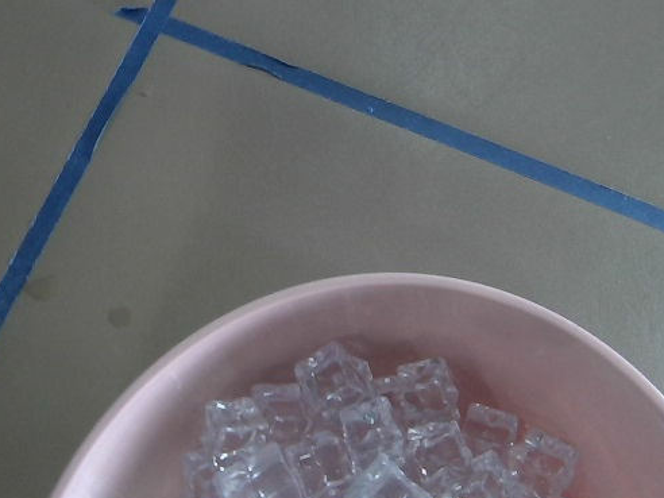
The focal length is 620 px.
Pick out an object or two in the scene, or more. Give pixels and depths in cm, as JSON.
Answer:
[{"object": "ice", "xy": [350, 473], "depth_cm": 21.9}]

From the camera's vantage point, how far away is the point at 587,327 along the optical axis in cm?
28.6

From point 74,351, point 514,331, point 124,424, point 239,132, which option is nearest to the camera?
point 124,424

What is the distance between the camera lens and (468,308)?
19.8 cm

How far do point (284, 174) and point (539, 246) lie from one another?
12.2 cm

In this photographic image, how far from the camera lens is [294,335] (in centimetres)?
21.0

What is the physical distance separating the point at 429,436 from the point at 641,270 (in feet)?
0.456

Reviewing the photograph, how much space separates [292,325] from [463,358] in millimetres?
66

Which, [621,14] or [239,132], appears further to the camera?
[621,14]

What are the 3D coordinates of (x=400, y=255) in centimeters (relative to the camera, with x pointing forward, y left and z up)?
(28.4, -3.1, -0.3)

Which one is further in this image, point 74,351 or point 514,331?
point 74,351

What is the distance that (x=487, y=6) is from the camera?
316 millimetres

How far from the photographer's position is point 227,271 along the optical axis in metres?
0.275

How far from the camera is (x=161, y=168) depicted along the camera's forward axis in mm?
282

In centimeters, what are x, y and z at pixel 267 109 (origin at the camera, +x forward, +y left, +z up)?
(29.3, 3.0, 6.6)

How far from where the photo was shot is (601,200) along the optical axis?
30.0 cm

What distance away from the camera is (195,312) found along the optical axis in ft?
0.886

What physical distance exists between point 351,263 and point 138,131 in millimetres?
116
